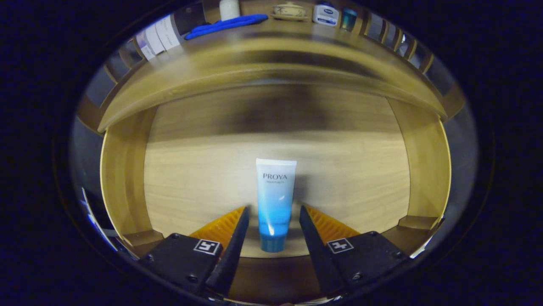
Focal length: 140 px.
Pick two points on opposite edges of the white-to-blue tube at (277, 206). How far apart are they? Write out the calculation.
Actual span: about 3.2 cm
Endpoints: (257, 205), (292, 207)
Span in the image = sqrt((292 - 257)^2 + (207 - 205)^2) = 35 px
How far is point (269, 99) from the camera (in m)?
0.199
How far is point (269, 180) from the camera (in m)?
0.115
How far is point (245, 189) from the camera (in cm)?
16.7
